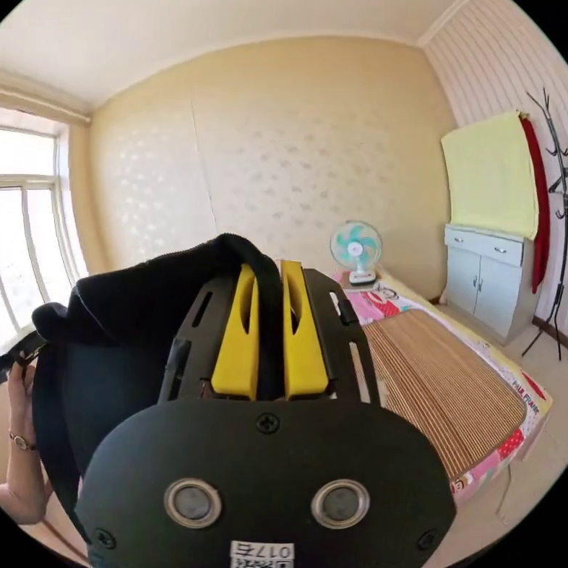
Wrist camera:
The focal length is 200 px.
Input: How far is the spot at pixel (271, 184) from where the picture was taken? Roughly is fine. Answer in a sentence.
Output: I'd estimate 1.5 m.
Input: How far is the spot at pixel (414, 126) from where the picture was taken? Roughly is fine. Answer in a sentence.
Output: I'd estimate 1.3 m.
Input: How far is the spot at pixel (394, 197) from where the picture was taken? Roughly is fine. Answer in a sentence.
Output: I'd estimate 1.6 m.
